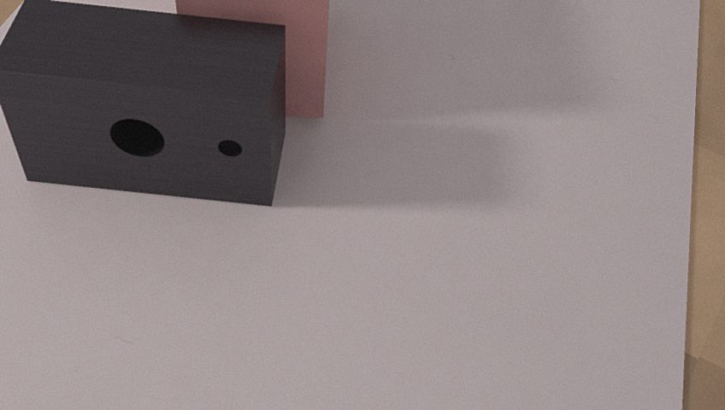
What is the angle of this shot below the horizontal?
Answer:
50 degrees.
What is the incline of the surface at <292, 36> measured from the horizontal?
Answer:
90 degrees.
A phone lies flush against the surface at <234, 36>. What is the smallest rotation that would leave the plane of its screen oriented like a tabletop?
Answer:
0 degrees.
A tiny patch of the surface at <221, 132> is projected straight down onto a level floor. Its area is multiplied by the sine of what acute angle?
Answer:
0 degrees.
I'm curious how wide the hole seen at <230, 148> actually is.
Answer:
8 mm.
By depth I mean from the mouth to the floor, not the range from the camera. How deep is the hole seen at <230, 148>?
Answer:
4 mm.
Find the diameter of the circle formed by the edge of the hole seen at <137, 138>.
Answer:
17 mm.
